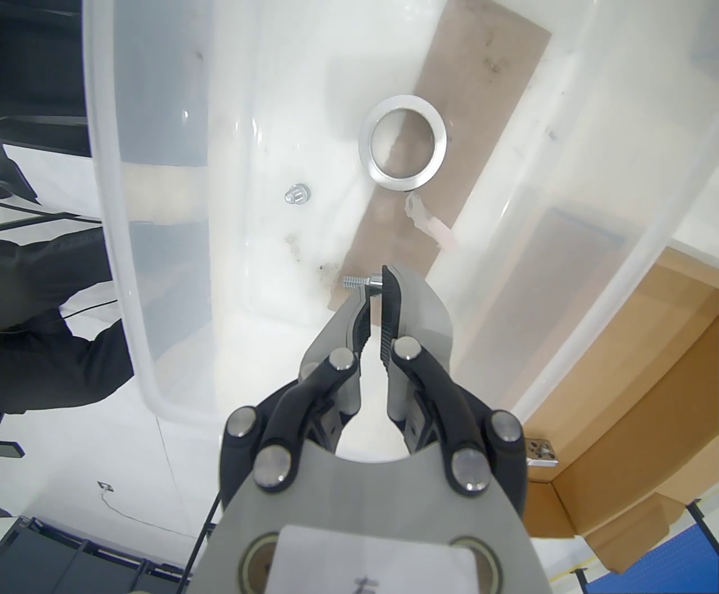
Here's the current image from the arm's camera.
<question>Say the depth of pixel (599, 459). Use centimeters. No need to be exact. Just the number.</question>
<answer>29</answer>
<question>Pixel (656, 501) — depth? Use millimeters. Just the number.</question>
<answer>307</answer>
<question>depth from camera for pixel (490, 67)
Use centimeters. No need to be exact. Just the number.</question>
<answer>14</answer>
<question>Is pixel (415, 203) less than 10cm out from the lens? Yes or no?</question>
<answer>No.</answer>
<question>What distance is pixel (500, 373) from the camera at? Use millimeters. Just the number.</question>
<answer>185</answer>
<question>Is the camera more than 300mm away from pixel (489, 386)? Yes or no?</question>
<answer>No.</answer>
